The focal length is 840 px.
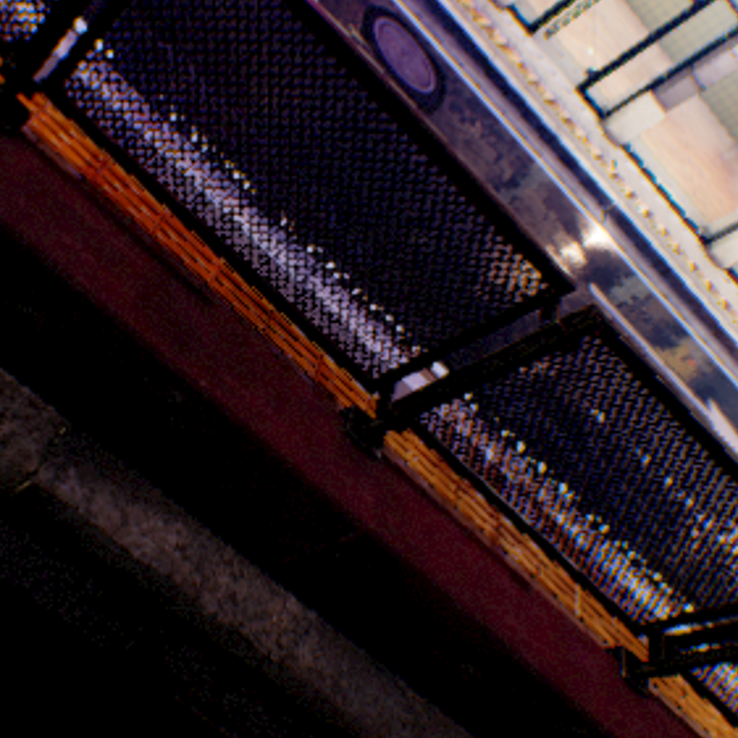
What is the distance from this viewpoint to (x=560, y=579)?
7.15 meters

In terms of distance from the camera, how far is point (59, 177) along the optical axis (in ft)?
11.4

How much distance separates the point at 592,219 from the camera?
482 inches

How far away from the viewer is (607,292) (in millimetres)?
11430

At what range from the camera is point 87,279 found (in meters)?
3.36

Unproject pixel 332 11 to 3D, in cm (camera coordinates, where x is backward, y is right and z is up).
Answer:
(-903, -45, 392)

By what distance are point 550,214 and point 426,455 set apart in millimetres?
5688

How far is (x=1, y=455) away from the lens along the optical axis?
3594 mm

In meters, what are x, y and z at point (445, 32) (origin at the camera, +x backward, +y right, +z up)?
(-11.18, 0.92, 4.47)

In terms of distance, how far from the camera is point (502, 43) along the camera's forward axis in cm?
1207

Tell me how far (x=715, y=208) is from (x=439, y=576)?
48.0 feet

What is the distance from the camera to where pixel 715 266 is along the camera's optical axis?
14.9 m

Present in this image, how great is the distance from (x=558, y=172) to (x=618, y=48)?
6.64 meters

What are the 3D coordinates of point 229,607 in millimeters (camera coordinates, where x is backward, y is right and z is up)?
(-4215, -728, -1187)

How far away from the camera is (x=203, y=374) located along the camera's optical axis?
12.0ft
